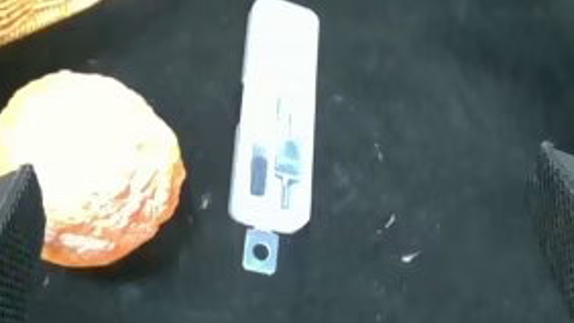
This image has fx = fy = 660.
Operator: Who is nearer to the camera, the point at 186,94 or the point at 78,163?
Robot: the point at 78,163
